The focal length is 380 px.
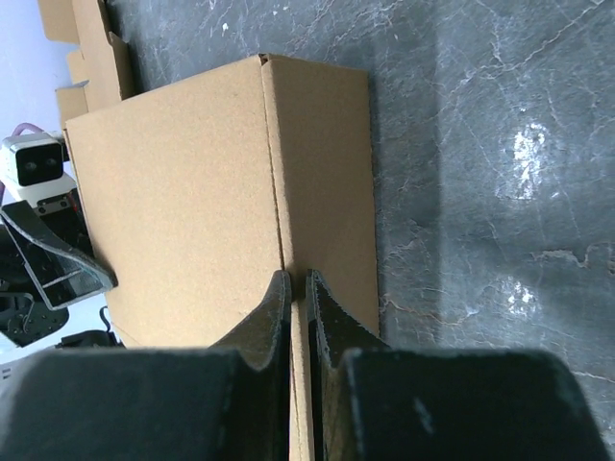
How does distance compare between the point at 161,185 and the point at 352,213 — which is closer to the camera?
the point at 352,213

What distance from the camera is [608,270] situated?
112 mm

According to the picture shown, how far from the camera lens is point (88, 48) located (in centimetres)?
63.8

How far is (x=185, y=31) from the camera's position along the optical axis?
0.315 meters

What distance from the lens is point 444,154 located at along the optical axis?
0.486 ft

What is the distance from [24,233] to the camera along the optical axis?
1.017ft

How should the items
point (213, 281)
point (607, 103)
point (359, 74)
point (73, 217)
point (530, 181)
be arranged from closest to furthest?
point (607, 103) → point (530, 181) → point (359, 74) → point (213, 281) → point (73, 217)

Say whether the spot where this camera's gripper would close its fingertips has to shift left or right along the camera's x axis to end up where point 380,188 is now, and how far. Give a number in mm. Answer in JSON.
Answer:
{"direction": "right", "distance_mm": 38}

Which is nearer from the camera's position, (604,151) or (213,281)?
(604,151)

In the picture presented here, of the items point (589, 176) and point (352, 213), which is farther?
point (352, 213)

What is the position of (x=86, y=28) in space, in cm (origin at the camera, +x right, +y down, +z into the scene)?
(-36.9, -34.0, 62.3)

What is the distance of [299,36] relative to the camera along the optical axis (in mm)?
201

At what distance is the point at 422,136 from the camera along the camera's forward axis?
6.09 inches

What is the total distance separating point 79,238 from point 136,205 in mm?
180

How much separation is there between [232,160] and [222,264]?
52 millimetres

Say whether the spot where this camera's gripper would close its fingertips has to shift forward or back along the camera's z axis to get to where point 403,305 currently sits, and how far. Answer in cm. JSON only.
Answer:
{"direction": "forward", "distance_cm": 3.4}

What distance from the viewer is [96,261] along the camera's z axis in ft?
1.100

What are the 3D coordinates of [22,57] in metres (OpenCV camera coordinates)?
(-0.546, -0.336, 0.717)

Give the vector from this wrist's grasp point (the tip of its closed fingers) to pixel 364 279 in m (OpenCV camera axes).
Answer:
(0.031, 0.006, 0.034)

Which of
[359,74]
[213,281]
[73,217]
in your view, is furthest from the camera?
[73,217]

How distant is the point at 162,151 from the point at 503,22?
15.8 centimetres

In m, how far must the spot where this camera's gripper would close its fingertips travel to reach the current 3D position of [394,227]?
0.056

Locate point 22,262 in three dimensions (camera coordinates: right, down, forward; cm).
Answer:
(-29.2, 3.3, 38.2)

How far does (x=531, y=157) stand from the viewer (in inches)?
4.83

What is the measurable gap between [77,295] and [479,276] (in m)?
0.326

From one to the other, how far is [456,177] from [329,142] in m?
0.052

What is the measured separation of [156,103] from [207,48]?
0.133 meters
